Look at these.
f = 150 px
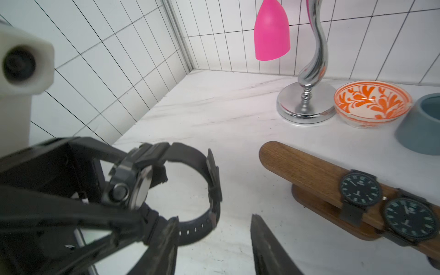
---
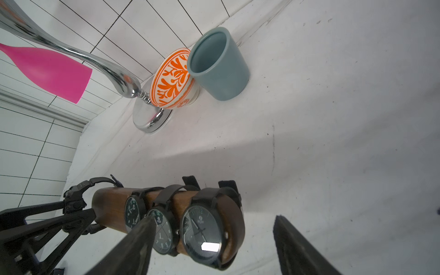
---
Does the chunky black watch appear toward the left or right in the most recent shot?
left
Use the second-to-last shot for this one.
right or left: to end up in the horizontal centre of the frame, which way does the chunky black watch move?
left
